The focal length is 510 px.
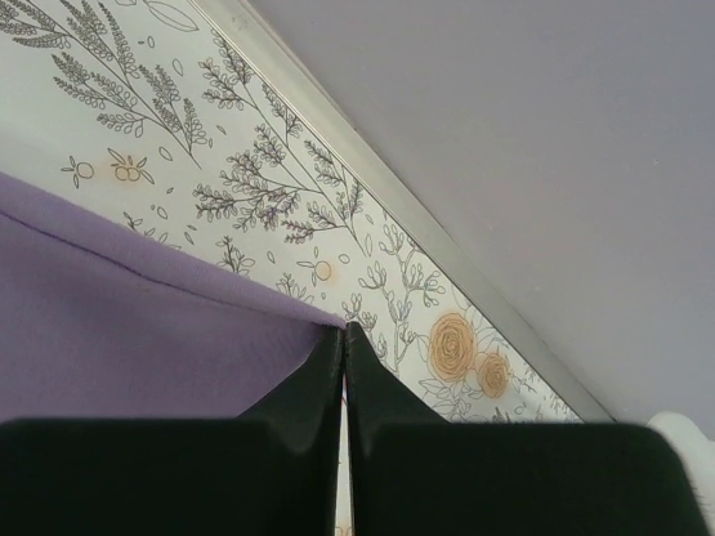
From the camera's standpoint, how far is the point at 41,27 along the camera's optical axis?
0.174 metres

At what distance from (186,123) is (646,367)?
1.043 feet

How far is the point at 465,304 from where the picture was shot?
29.9 cm

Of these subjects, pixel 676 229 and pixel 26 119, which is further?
pixel 676 229

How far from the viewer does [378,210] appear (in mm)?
263

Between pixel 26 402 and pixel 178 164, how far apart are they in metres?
0.102

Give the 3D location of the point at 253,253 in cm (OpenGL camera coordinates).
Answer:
(-4.5, 0.6, -21.9)

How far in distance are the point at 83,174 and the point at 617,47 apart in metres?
0.195

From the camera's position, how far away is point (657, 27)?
16.6 centimetres

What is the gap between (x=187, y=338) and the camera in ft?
0.623

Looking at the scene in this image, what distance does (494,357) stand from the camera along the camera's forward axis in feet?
1.021

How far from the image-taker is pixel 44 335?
0.566 feet

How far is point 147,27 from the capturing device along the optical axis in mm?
196

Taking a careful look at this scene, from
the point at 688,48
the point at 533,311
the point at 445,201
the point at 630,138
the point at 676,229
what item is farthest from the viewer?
the point at 533,311

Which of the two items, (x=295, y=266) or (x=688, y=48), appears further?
(x=295, y=266)

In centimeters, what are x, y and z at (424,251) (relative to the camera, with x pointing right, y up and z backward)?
(3.8, 0.9, -28.8)

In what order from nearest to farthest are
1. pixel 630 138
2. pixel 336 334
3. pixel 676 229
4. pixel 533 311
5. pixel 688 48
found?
pixel 336 334 < pixel 688 48 < pixel 630 138 < pixel 676 229 < pixel 533 311

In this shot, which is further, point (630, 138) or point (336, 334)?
point (630, 138)

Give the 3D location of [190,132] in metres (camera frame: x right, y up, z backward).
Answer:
(-0.068, 0.055, -0.205)

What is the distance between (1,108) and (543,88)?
0.199 m

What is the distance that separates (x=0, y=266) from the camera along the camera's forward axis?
16.6 cm

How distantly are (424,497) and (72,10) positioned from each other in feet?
0.701

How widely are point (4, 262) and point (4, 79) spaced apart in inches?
2.43
